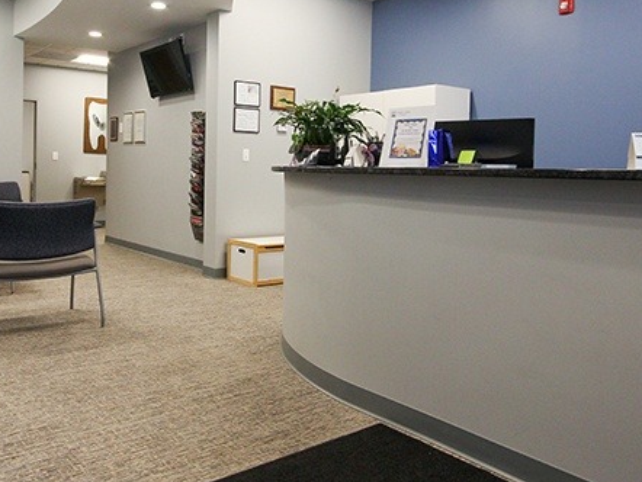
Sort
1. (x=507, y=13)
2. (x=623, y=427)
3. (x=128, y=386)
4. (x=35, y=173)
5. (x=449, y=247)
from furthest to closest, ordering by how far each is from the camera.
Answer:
(x=35, y=173) → (x=507, y=13) → (x=128, y=386) → (x=449, y=247) → (x=623, y=427)

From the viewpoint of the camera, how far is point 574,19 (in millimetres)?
5149

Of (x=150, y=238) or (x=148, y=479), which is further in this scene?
(x=150, y=238)

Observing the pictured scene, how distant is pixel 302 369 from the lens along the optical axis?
317 cm

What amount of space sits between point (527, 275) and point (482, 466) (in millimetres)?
746

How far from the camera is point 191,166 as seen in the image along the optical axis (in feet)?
19.8

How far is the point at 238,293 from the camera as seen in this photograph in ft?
16.7

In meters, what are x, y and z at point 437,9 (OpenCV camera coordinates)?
(1.22, -2.46, 6.12)

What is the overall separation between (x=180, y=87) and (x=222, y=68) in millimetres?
716

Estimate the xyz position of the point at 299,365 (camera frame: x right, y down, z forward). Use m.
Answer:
(-0.13, 0.65, 3.21)

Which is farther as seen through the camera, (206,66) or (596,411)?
(206,66)

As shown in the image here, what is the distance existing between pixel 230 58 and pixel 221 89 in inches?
12.7

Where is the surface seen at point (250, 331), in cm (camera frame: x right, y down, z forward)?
(-49, 59, 395)

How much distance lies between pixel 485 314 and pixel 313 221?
3.47 ft

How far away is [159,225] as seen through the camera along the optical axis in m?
6.67

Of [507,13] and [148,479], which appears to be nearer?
[148,479]

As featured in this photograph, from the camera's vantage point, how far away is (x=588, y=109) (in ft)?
16.8

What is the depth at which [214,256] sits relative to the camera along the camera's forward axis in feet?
18.7

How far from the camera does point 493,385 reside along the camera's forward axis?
2.29m

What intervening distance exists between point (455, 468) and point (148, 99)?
5673 mm

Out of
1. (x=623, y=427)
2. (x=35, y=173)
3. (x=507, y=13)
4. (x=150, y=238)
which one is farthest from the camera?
(x=35, y=173)

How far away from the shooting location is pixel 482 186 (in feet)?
7.43

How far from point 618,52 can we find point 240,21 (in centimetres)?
332
